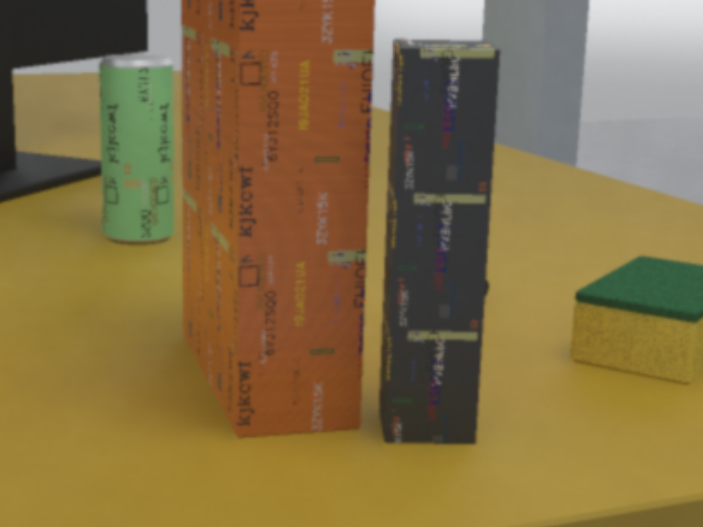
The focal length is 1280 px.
Question: Between the can seen at (x=136, y=148) and the box seen at (x=276, y=188), what's closest to the camera?
A) the box B) the can
Answer: A)

Question: Could you estimate how far the sponge seen at (x=660, y=317) is from the camera?
A) 51.7 inches B) 26.3 inches
Answer: B)

Question: What's the 3D distance the box seen at (x=276, y=188) to the sponge seen at (x=660, y=317)?
A) 6.4 inches B) 9.2 inches
Answer: B)

Question: What's the spatial distance between the spot at pixel (x=90, y=35) and the can seen at (x=136, y=148)?
A) 32.9 inches B) 65.7 inches C) 16.5 inches
Answer: C)

Question: How far is the spot at pixel (x=452, y=93) from where the picture was taken?
A) 21.2 inches B) 13.0 inches
Answer: A)

Question: How far off is the spot at pixel (x=285, y=341) from whoever took this picture?
A) 40.0 inches B) 22.5 inches
Answer: B)

Question: The spot at pixel (x=619, y=310) — depth?
A) 26.8 inches B) 57.0 inches C) 121.3 inches
Answer: A)

